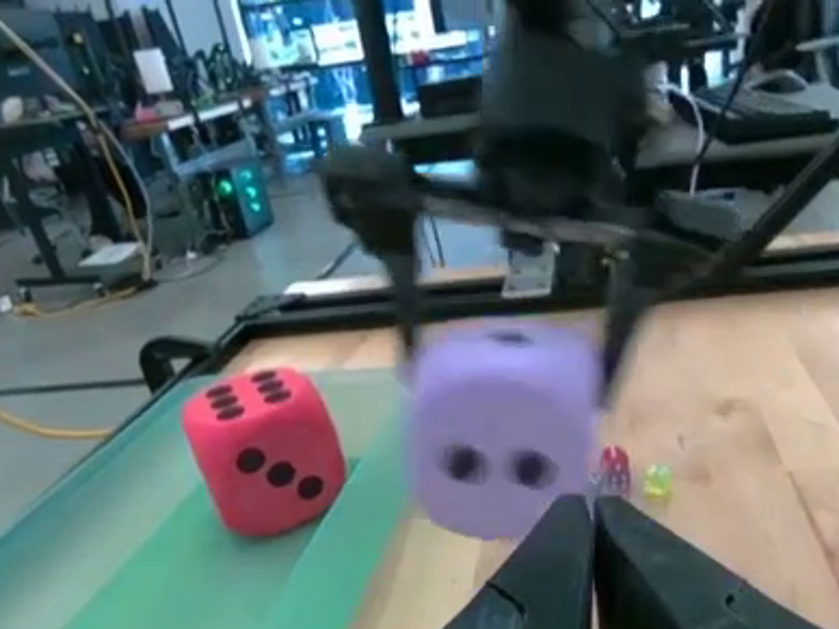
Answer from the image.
(1) If you swept your gaze across the photo from one side edge to the other, which edge, left or right, should you start from to reach the red die at pixel x=260, y=429 as late as possible?
Solution: Right
(2) Suppose another picture is butted against this photo's right edge. Is the teal tray at pixel x=115, y=586 nearer that shared border than the opposite edge?
Solution: No
